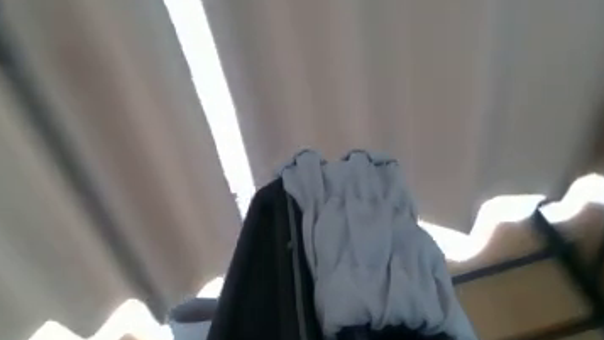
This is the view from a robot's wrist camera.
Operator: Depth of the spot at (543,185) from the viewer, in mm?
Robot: 1143 millimeters
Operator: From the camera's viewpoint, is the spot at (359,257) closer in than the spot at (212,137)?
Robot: yes
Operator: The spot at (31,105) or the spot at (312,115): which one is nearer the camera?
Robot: the spot at (31,105)
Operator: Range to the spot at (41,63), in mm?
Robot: 704 millimeters
